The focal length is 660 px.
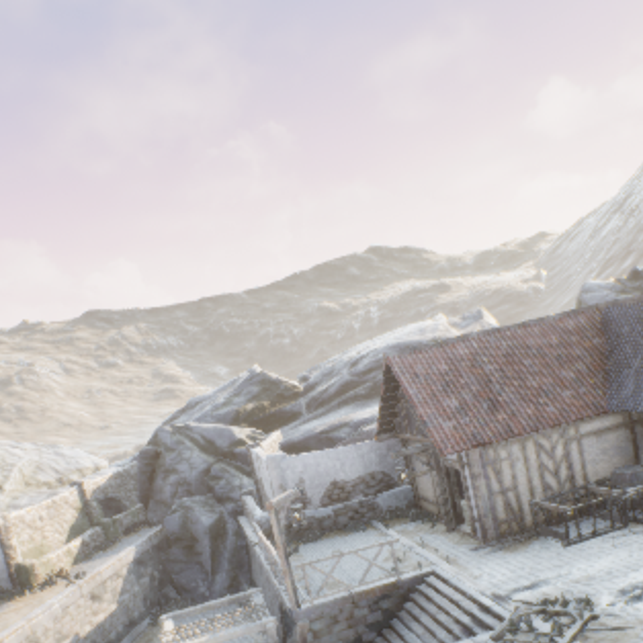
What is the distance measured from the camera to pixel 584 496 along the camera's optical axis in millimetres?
19142

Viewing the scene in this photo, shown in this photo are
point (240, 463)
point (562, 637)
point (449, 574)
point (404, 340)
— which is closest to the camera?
point (562, 637)

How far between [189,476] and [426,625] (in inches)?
724

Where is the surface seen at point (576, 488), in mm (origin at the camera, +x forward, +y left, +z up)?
(18665, -7407, -4964)

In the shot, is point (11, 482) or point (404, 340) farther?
point (404, 340)

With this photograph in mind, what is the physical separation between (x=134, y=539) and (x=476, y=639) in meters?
21.2

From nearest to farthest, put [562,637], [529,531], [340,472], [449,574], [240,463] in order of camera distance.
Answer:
1. [562,637]
2. [449,574]
3. [529,531]
4. [340,472]
5. [240,463]

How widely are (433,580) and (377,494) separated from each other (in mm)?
7124

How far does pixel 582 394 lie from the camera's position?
19963 millimetres

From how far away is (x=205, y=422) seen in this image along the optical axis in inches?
1469

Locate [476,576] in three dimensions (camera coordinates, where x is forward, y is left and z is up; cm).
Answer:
(1609, -400, -664)

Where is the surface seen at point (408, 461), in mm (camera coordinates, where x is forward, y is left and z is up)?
(23696, -3192, -5315)

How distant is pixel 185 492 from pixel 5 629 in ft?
40.6

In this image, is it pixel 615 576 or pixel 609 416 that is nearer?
pixel 615 576

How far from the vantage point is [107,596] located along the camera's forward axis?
80.3 ft

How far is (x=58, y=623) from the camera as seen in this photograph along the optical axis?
839 inches

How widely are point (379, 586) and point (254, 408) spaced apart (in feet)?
76.6

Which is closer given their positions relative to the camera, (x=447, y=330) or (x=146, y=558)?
(x=146, y=558)

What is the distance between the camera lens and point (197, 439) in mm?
33622

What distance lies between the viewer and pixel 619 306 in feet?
72.3

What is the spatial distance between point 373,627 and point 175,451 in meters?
18.7

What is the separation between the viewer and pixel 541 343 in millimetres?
21750

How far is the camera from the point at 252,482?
31.2 metres
